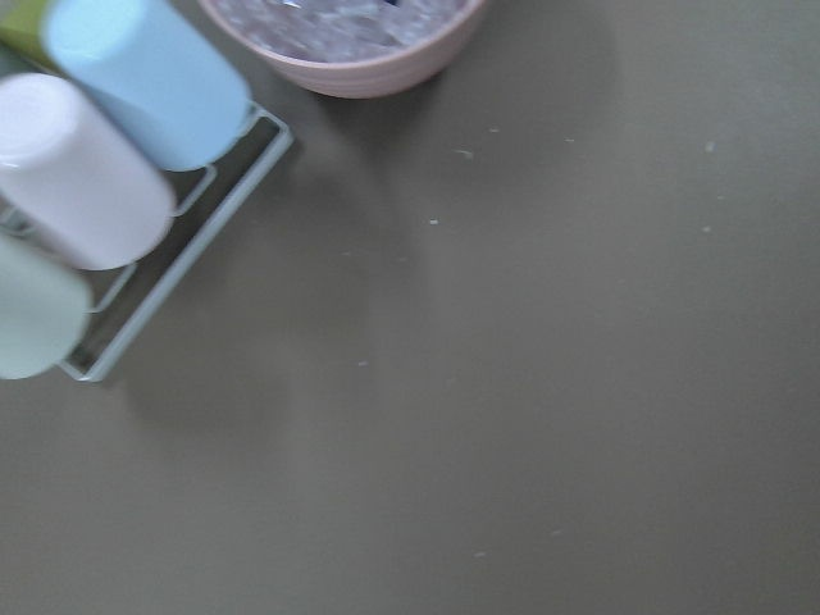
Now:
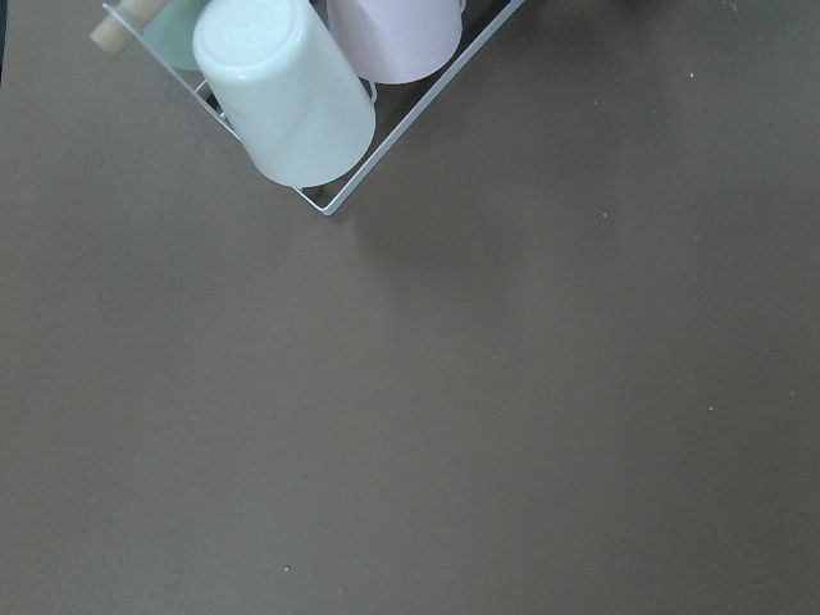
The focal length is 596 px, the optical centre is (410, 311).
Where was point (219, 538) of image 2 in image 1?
out of view
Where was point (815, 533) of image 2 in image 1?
out of view
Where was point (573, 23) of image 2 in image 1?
[323, 179]
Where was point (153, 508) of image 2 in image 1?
out of view
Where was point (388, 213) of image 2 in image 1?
[154, 376]
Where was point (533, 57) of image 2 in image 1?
[288, 213]
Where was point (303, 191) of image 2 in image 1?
[66, 362]
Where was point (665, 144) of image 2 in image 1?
[415, 288]
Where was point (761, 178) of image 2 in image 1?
[506, 315]
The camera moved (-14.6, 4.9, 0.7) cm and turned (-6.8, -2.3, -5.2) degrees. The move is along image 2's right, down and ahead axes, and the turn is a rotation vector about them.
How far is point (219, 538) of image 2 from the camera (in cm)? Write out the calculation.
Match in image 1: out of view, so can't triangulate
Depth: about 40.8 cm
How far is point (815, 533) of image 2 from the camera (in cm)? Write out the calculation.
Match in image 1: out of view, so can't triangulate
Depth: about 36.2 cm
